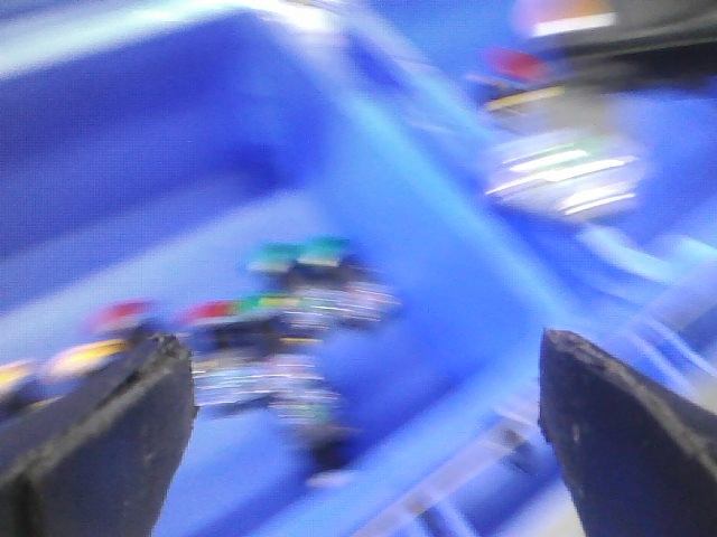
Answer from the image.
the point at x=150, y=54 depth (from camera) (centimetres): 37.6
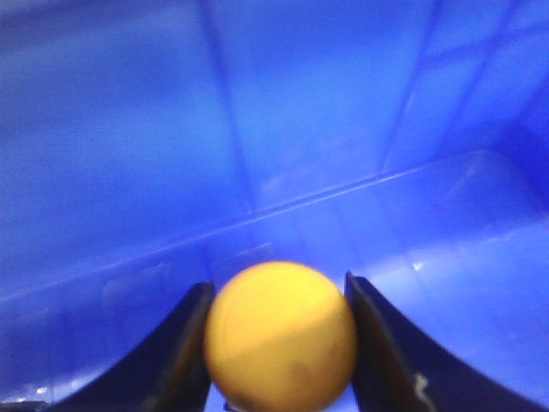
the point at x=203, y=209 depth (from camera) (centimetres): 18.6
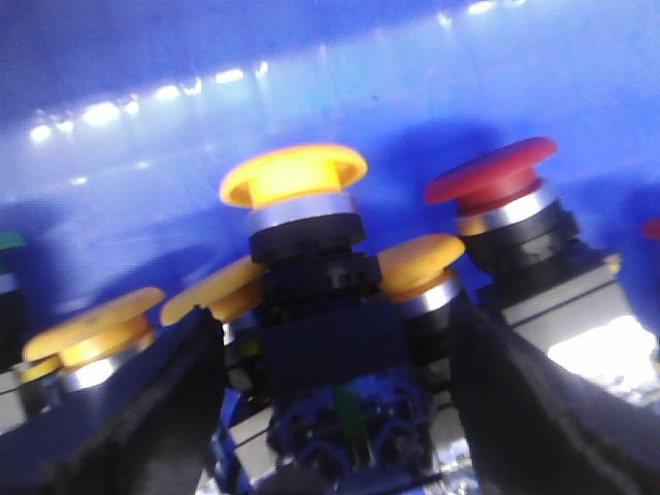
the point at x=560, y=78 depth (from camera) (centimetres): 16.2
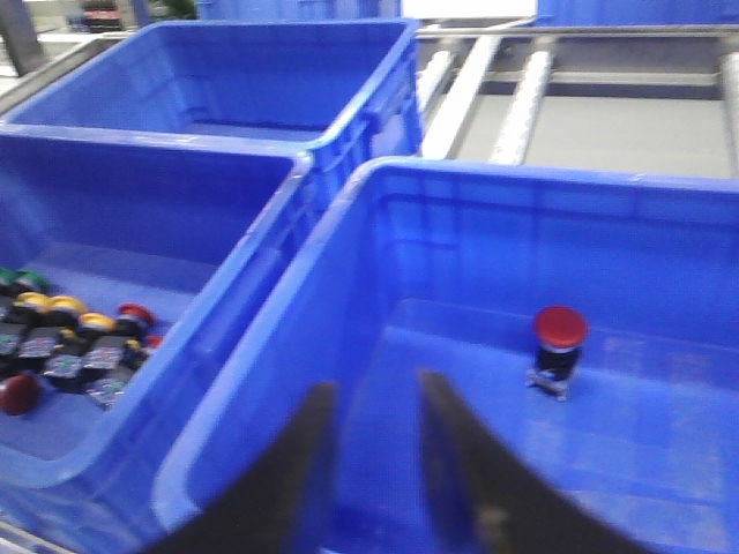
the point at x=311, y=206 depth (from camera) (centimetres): 50.6
